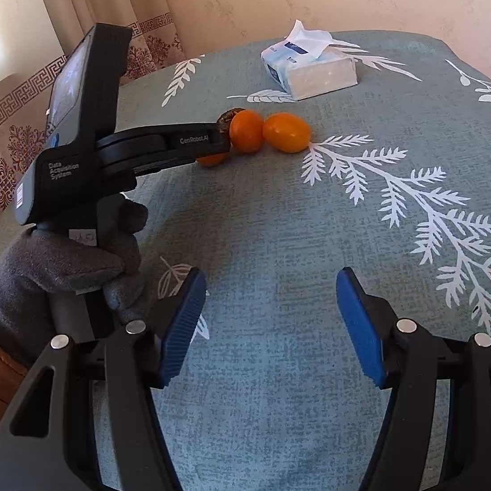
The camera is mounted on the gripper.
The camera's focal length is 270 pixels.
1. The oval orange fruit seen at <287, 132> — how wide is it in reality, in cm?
4.4 cm
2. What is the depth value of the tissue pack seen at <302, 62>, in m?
0.293 m
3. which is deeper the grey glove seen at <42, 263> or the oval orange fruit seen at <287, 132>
The oval orange fruit
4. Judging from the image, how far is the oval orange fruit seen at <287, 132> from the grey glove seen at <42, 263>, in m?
0.209 m
